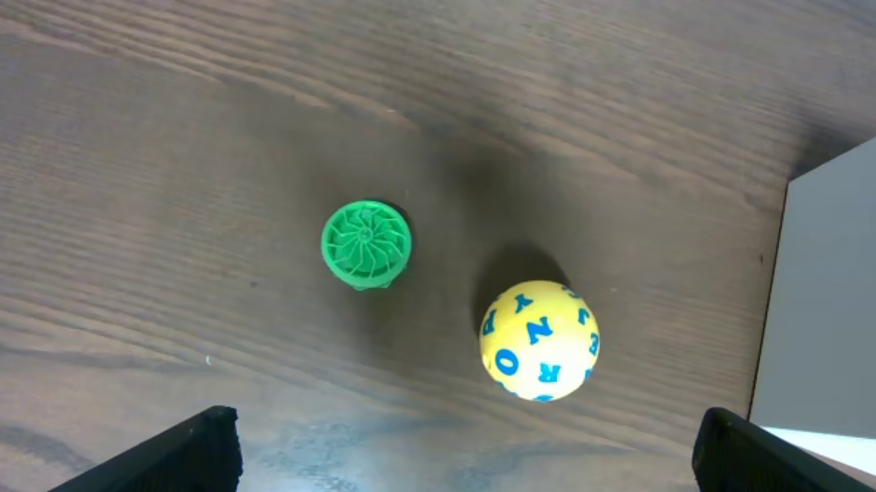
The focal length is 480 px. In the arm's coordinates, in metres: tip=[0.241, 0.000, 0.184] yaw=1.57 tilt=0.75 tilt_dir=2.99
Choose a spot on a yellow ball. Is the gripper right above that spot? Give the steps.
Yellow ball: at (541, 341)
Going straight down, the gripper lands at: (411, 411)
Error right in the picture ~ 0.061 m
Error up in the picture ~ 0.035 m
Picture right, in the arm's axes = (cos(yaw), sin(yaw)) = (cos(1.57), sin(1.57)) = (0.001, 1.000)
Picture up, in the arm's axes = (-sin(yaw), cos(yaw)) = (-1.000, 0.001)
Move = error right * picture right + error up * picture up = 0.061 * (0.001, 1.000) + 0.035 * (-1.000, 0.001) = (-0.035, 0.061) m
New position = tip + move = (0.241, 0.000) + (-0.035, 0.061) = (0.206, 0.061) m
Distance to move = sqrt((-0.035)**2 + 0.061**2) = 0.070 m
Lined up (within 0.02 m)? 0.070 >= 0.02, so no
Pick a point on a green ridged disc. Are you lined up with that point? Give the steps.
Green ridged disc: at (366, 244)
Going straight down, the gripper lands at: (411, 411)
Error right in the picture ~ -0.030 m
Error up in the picture ~ 0.093 m
Picture right, in the arm's axes = (cos(yaw), sin(yaw)) = (cos(1.57), sin(1.57)) = (0.001, 1.000)
Picture up, in the arm's axes = (-sin(yaw), cos(yaw)) = (-1.000, 0.001)
Move = error right * picture right + error up * picture up = -0.030 * (0.001, 1.000) + 0.093 * (-1.000, 0.001) = (-0.093, -0.030) m
New position = tip + move = (0.241, 0.000) + (-0.093, -0.030) = (0.148, -0.030) m
Distance to move = sqrt((-0.093)**2 + (-0.030)**2) = 0.098 m
Lined up (within 0.02 m)? 0.098 >= 0.02, so no
